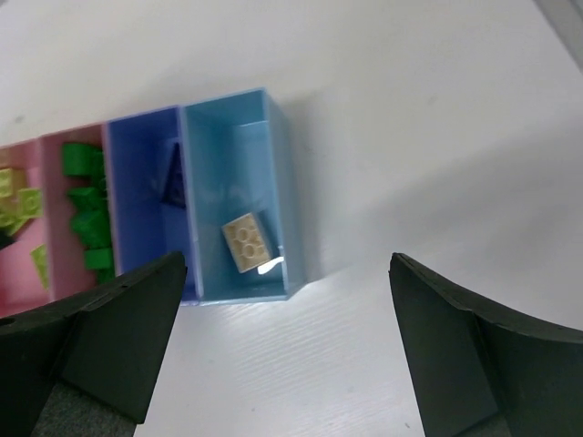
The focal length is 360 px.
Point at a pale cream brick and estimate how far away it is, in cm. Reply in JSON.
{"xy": [248, 242], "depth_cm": 32.3}
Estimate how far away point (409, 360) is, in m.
0.124
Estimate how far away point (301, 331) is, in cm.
33.8
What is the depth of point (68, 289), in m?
0.330
